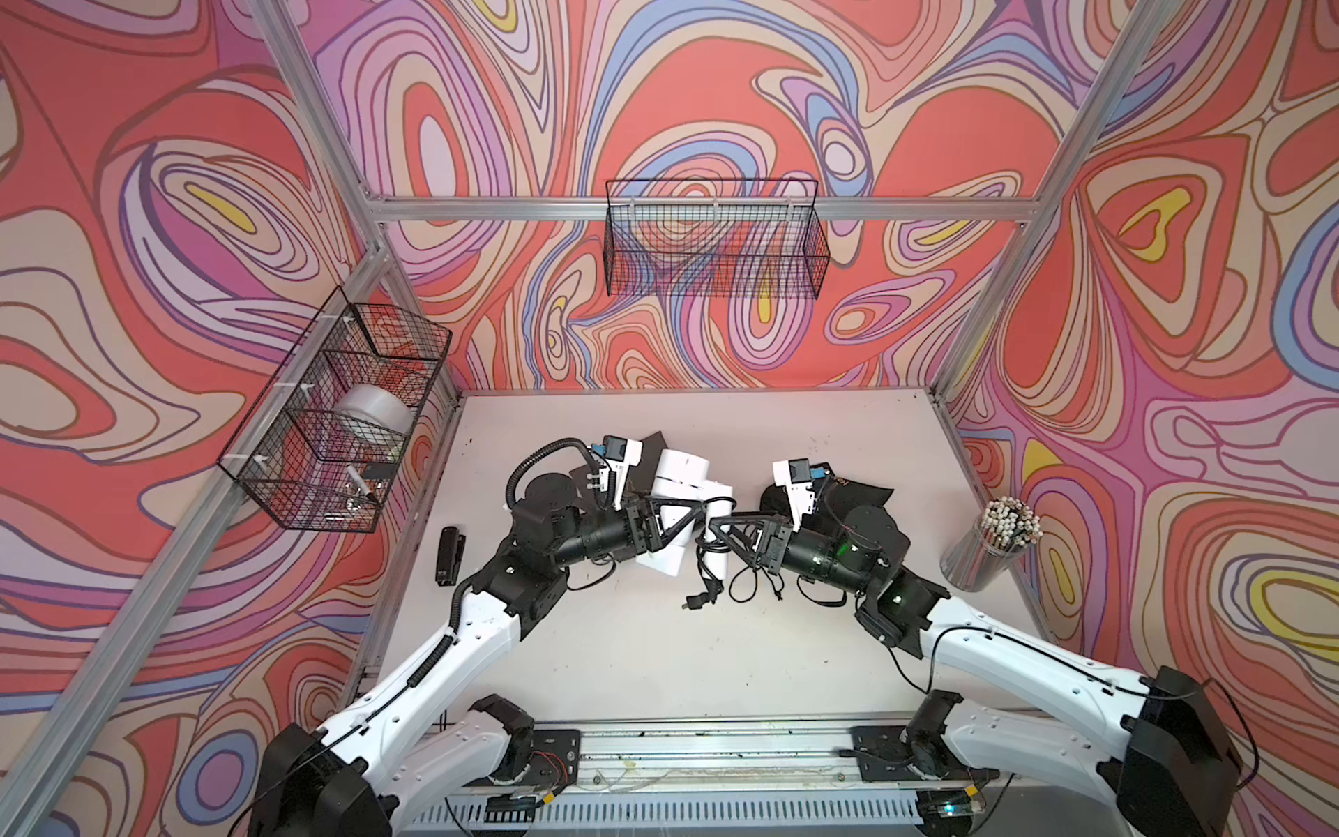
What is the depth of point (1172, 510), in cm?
68.1
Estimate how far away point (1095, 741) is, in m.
0.448
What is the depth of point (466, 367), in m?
1.206
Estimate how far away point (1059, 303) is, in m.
0.865
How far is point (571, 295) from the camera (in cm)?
107.5
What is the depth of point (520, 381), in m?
1.247
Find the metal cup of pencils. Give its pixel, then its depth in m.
(1005, 526), 0.784 m
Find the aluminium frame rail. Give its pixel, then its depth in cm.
(381, 208), 89.1 cm
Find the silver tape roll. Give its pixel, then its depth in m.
(365, 400), 0.771 m
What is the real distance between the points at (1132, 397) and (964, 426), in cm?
46.0
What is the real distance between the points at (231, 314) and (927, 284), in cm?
116.6
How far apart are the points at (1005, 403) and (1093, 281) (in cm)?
28.4
